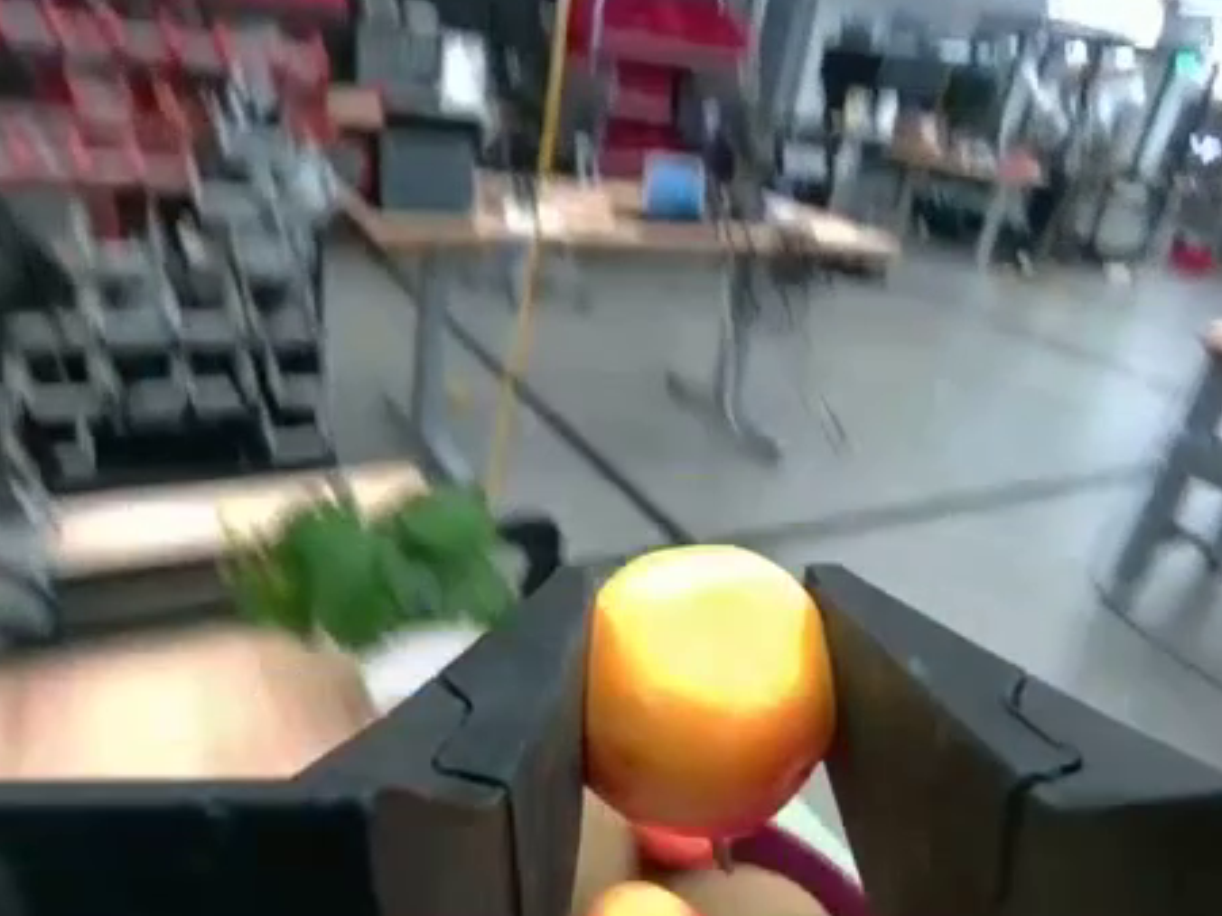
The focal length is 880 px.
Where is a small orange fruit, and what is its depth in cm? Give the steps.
Location: (705, 678)
Edge pixels: (711, 546), (711, 838)
Size in pixels = 838 − 546 = 292 px
Real size ≈ 3.0 cm
Depth = focal length × real size ÷ size in pixels = 880 × 3.0 ÷ 292 = 9.0 cm
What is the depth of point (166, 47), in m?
1.833
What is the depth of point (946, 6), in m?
5.525
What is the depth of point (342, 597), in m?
0.485
